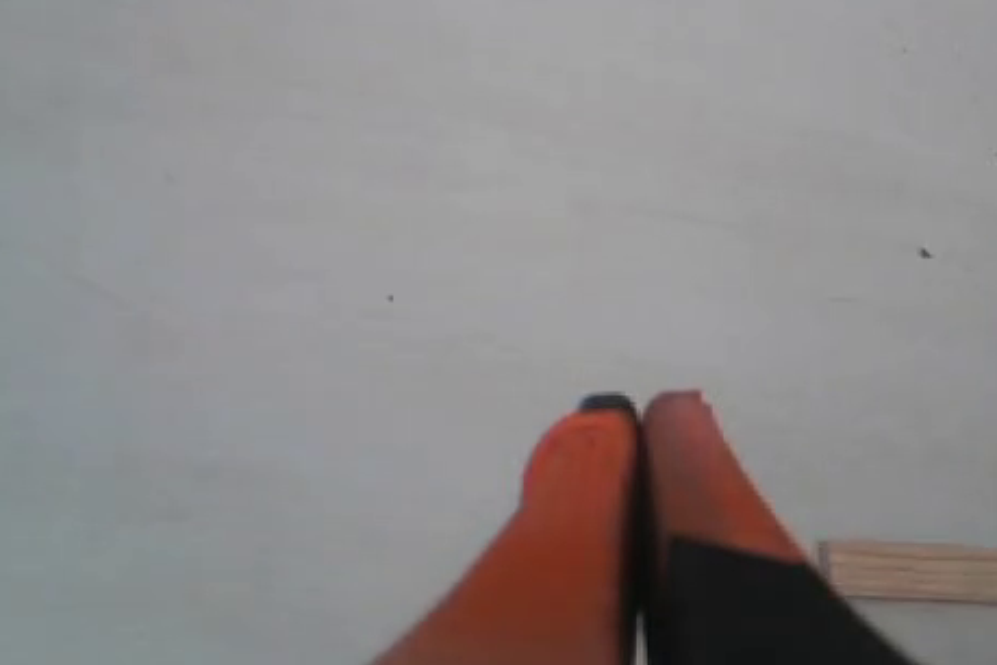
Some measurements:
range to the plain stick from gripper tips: 0.317 metres.
